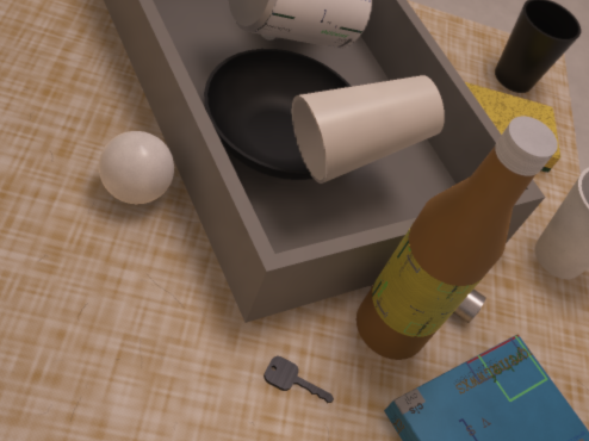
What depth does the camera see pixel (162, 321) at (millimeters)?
545 millimetres from the camera.
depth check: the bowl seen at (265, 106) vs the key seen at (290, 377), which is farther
The bowl is further away.
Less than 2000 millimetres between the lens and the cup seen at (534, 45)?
yes
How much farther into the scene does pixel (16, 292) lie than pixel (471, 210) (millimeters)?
85 millimetres more distance.
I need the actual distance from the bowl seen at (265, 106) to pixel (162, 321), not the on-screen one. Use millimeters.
238 millimetres
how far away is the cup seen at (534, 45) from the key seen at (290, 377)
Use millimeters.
Straight line: 438 millimetres.
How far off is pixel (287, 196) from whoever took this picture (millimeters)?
The depth is 637 millimetres.
